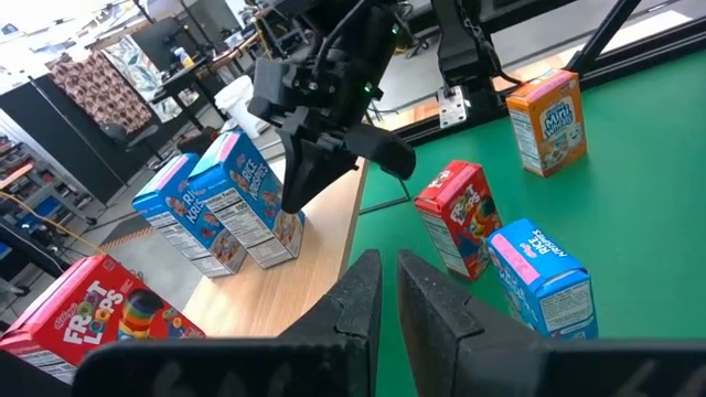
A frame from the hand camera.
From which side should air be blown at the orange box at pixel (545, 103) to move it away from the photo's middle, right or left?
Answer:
left
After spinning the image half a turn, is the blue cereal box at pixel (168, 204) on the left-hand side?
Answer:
no
